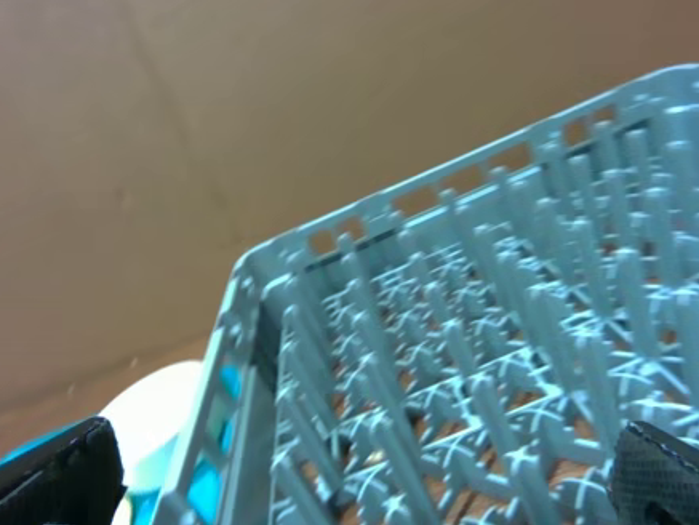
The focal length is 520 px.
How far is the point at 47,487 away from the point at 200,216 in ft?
1.843

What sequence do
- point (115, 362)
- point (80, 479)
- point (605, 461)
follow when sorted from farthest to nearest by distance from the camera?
point (115, 362)
point (605, 461)
point (80, 479)

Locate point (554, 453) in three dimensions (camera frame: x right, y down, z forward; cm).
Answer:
(11.9, 11.1, 29.7)

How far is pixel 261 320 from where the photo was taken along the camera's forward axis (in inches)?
19.58

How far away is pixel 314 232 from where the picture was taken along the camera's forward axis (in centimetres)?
54.0

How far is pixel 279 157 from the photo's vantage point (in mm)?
588

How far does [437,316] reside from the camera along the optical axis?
0.420 m

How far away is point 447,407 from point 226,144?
1.260 ft

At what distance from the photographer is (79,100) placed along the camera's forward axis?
1.825ft

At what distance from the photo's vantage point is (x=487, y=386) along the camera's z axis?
0.808 ft

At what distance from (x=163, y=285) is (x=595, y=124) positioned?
0.524 metres

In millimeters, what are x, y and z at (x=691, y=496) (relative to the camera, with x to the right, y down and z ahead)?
(48, 33, 72)

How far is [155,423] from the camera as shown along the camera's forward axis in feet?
1.578

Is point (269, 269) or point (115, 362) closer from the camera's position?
point (269, 269)

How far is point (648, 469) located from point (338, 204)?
54.4 centimetres

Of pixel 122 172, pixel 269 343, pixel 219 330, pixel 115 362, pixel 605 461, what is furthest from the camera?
pixel 115 362

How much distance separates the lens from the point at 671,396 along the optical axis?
0.294 metres

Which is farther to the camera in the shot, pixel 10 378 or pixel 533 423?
pixel 10 378

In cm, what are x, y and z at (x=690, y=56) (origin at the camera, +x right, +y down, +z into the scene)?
(37.4, -22.6, 55.1)

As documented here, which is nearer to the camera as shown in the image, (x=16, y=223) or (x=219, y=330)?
(x=219, y=330)

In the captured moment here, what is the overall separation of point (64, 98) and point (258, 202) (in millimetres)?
229

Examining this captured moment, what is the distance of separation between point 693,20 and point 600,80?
11.0cm

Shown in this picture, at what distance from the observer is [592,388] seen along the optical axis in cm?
25.1
